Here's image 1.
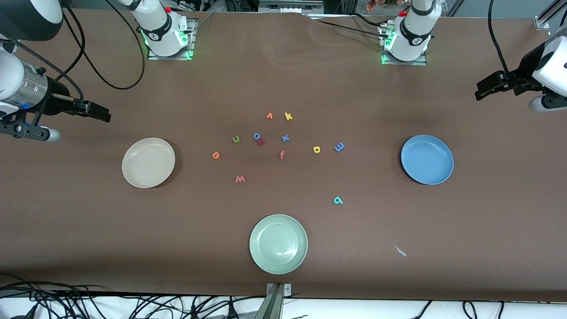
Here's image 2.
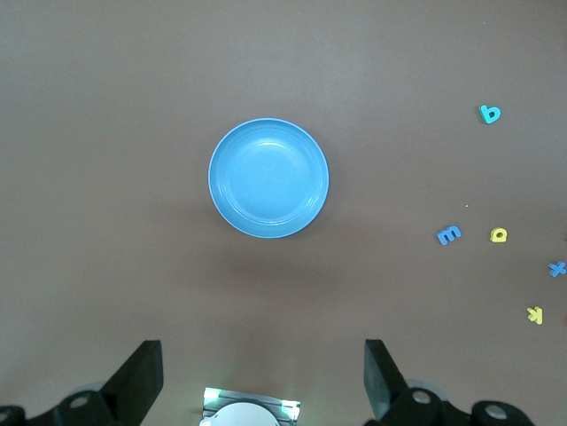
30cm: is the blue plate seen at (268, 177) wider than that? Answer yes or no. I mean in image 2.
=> No.
